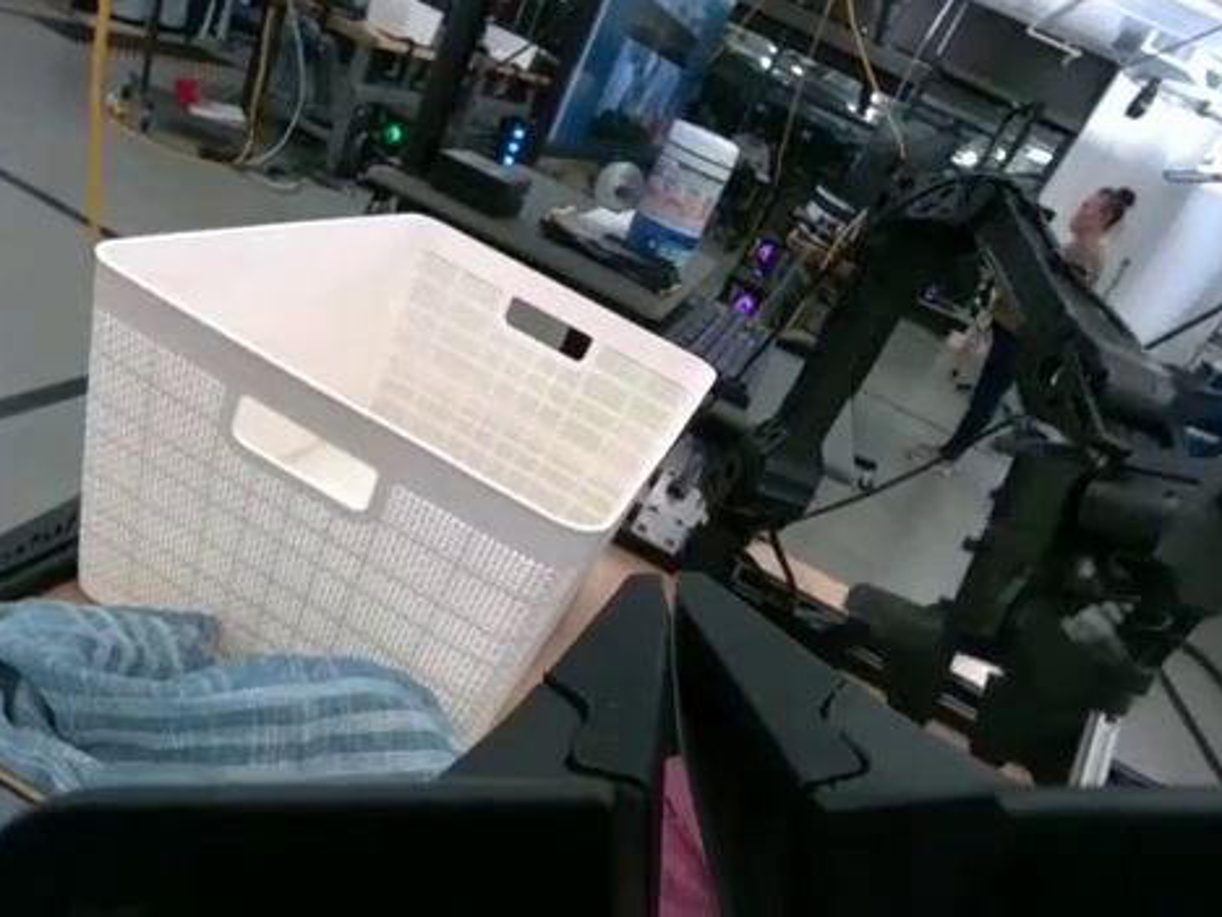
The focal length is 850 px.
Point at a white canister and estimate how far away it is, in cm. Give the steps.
Pixel: (701, 155)
Edges: (654, 252), (709, 134)
Span in the image = √((709 − 654)² + (252 − 134)²) = 130 px
Physical span ≈ 18.4 cm
Distance = focal length × physical span ÷ span in the image = 850 × 18.4 ÷ 130 = 120.3 cm
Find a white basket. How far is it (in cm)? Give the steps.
Pixel: (364, 468)
Edges: (94, 339), (601, 548)
Span in the image = √((601 − 94)² + (548 − 339)²) = 548 px
Physical span ≈ 27.6 cm
Distance = focal length × physical span ÷ span in the image = 850 × 27.6 ÷ 548 = 42.8 cm
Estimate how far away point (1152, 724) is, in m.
3.095
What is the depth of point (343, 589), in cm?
43.2
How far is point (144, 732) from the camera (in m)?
0.307
